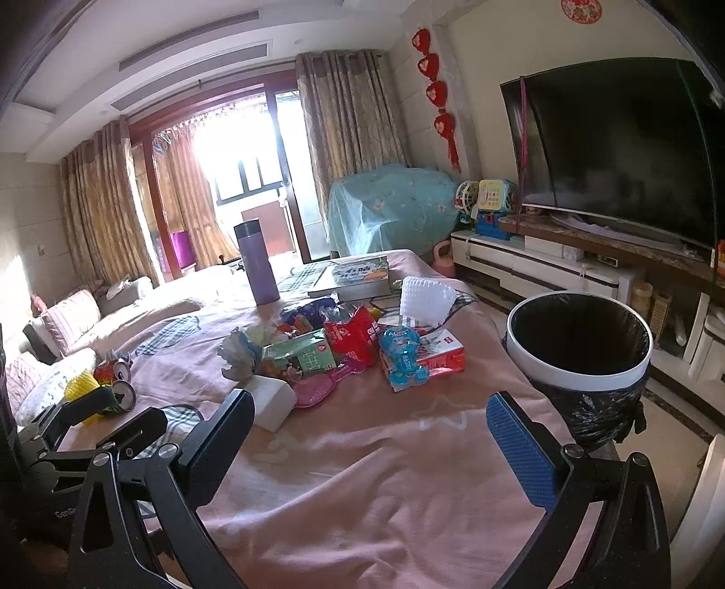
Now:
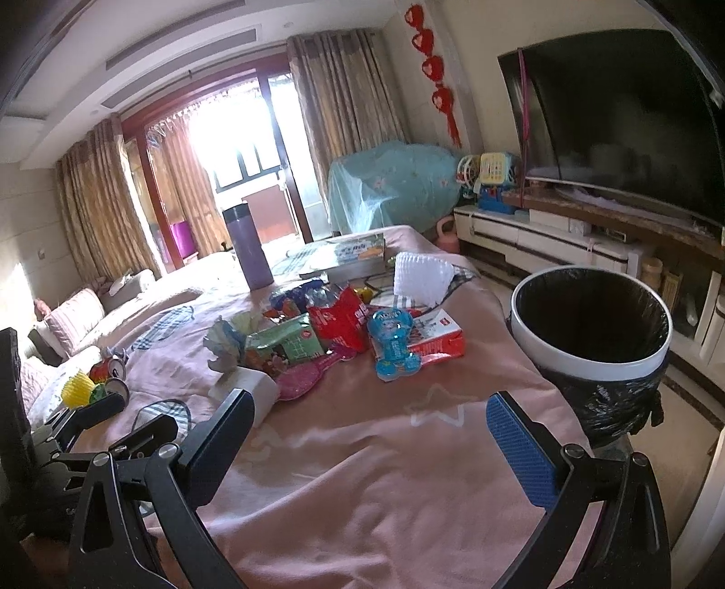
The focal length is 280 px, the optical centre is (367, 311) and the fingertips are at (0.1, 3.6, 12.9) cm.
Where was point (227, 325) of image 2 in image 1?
[243, 336]
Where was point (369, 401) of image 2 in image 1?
[381, 408]
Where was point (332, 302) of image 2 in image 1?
[347, 319]
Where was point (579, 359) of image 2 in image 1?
[567, 373]
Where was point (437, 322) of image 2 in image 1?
[442, 340]
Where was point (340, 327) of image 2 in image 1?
[353, 342]
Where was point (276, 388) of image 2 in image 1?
[294, 395]
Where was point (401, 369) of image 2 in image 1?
[413, 380]
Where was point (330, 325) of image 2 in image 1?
[345, 340]
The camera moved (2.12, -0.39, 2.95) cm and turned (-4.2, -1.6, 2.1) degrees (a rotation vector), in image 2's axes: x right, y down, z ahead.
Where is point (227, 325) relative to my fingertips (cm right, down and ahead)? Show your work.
Match in image 1: (243, 336)
Lens distortion: too large to triangulate
Depth by eye ≈ 31.4 cm
Right of the camera ≈ -17.3 cm
Down from the camera ≈ 1.7 cm
From the fingertips = (right, down, depth) − fingertips = (-17.3, 1.7, 31.4) − (0.1, 3.6, 12.9) = (-17.4, -1.9, 18.5) cm
Would the fingertips close on that exact spot? no
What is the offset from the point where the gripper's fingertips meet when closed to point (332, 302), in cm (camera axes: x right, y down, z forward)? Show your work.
Match in image 1: (347, 319)
Lens distortion: small
Corrected for the turn = (347, 319) rotated by (4.2, 1.6, -2.1) degrees = (355, 299)
Parallax in x = 355 − 332 = 23 px
Pixels from centre = 355 − 367 = -12 px
Depth = (focal length × move right − pixels from centre × move ahead) / parallax = (280 × 2.12 − (-12) × 2.95) / 23 = (593.6 − (-35.4)) / 23 = 629 / 23 = 27.3 cm
Right of the camera = (x − centre x) × depth / focal length = (332 − 367) × 27.3 / 280 = -3.4 cm
Down from the camera = (y − centre y) × depth / focal length = (302 − 311) × 27.3 / 280 = -0.9 cm
From the fingertips = (right, down, depth) − fingertips = (-3.4, -0.9, 27.3) − (0.1, 3.6, 12.9) = (-3.5, -4.5, 14.4) cm
Would the fingertips close on that exact spot? no
